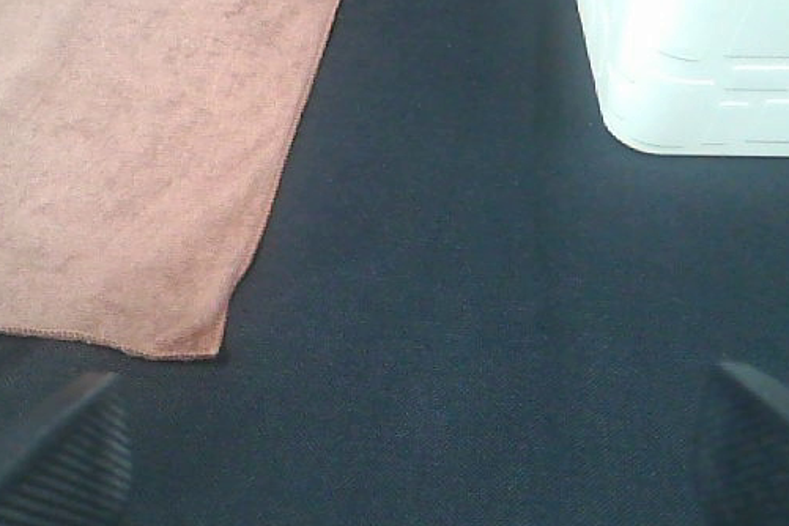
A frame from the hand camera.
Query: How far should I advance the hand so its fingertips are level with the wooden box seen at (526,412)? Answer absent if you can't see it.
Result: absent
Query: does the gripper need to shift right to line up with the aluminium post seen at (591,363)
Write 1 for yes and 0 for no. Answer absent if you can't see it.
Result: absent
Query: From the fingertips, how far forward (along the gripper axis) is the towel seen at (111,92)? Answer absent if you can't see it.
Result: Roughly 0.403m
